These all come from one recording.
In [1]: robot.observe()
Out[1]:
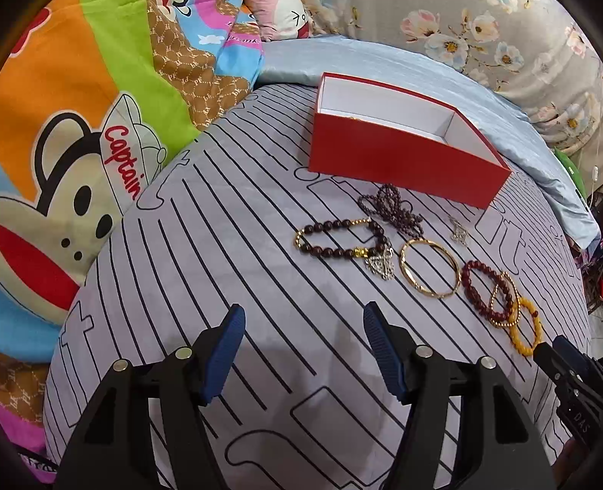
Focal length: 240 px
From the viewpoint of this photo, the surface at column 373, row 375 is 13 cm away.
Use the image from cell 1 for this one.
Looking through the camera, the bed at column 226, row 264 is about 16 cm away.
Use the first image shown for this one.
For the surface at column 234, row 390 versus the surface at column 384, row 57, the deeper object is the surface at column 384, row 57.
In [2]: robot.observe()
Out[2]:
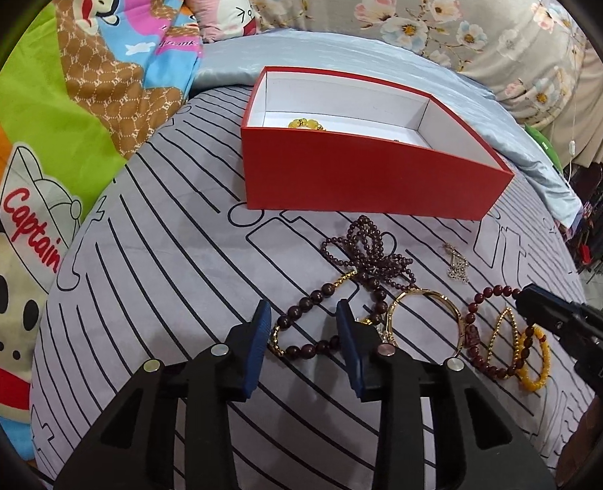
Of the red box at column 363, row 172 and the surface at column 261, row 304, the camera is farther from the red box at column 363, row 172.
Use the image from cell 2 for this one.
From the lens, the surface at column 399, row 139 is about 26 cm away.
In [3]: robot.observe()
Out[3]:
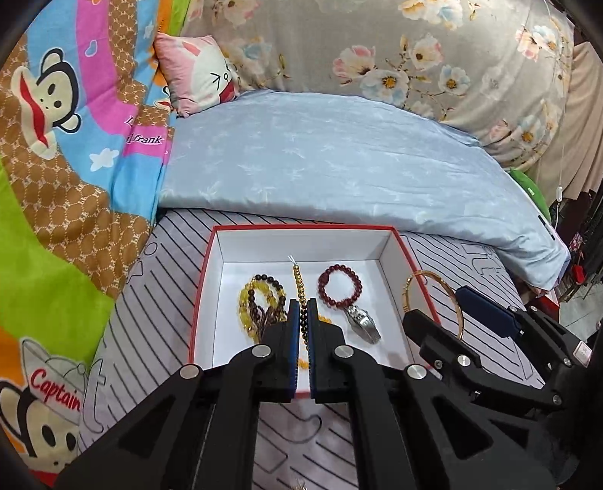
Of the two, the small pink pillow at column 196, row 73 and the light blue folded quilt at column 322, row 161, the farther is the small pink pillow.
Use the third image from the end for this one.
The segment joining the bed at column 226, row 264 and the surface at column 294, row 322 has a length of 6 cm.
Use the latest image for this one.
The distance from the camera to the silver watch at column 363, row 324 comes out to 25 cm.
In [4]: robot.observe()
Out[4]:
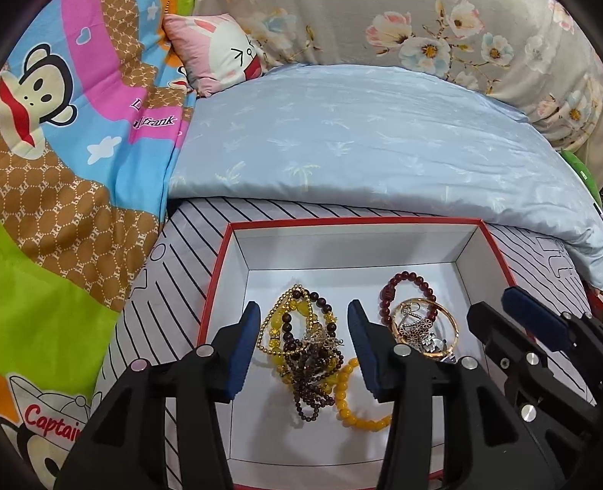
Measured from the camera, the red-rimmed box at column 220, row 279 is 16 cm away.
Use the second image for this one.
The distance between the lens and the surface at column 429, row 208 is 17 cm.
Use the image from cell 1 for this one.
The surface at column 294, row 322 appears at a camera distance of 15 cm.
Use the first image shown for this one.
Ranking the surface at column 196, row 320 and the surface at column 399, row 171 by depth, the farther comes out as the surface at column 399, row 171.
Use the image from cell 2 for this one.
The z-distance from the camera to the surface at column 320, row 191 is 15 cm.
